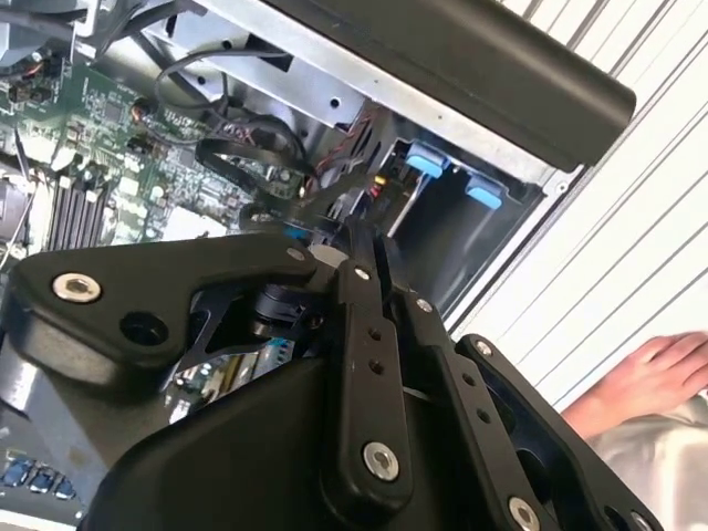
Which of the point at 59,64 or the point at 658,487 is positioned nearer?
the point at 59,64

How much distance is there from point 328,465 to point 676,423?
2.998 ft

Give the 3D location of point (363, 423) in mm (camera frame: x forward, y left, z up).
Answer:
(70, -2, -26)

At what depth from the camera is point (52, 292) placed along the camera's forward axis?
6.6cm

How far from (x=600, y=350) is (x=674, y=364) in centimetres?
20.5

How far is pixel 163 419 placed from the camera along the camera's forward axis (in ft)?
0.225

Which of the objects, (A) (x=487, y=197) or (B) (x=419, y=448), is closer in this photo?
(B) (x=419, y=448)

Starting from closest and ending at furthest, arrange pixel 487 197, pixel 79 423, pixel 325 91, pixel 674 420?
pixel 79 423
pixel 487 197
pixel 325 91
pixel 674 420

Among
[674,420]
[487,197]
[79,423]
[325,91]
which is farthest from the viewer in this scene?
[674,420]

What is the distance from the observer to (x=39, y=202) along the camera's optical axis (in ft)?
1.176

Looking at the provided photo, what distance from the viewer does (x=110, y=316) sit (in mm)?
68

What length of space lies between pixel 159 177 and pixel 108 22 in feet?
0.589

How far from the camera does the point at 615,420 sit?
0.602m

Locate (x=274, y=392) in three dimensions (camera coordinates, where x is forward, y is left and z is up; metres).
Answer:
(0.078, 0.014, -0.023)

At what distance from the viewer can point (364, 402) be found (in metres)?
0.074

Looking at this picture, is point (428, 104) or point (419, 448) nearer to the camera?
point (419, 448)

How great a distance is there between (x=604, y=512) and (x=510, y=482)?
0.023 m

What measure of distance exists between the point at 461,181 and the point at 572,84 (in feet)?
0.395

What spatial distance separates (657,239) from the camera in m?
0.370

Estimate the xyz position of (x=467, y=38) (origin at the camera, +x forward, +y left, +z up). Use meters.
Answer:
(0.158, -0.042, 0.082)

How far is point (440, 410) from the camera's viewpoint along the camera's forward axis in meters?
0.089

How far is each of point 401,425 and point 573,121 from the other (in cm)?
15.1

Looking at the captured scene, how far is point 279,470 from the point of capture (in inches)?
2.54
